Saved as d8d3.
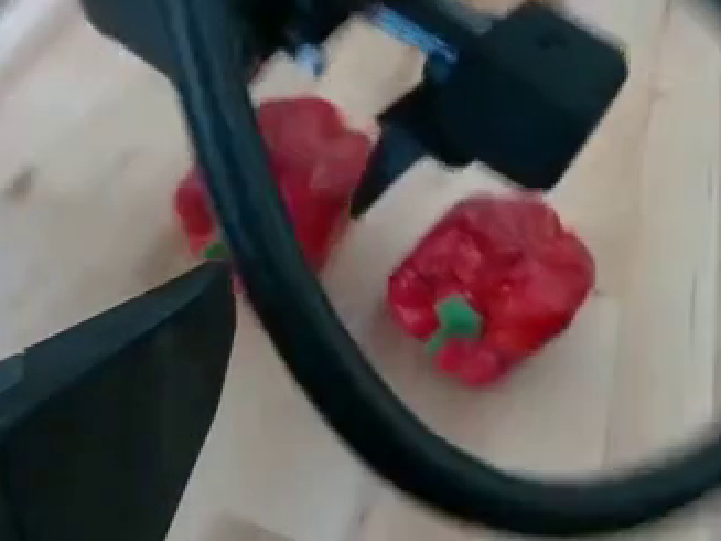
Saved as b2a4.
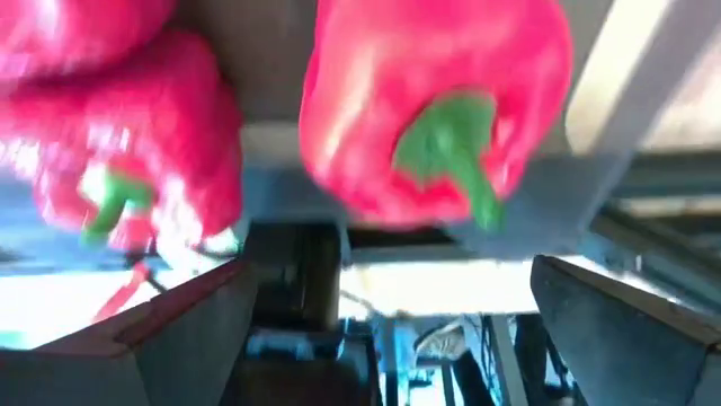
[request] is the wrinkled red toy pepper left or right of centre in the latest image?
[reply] Left
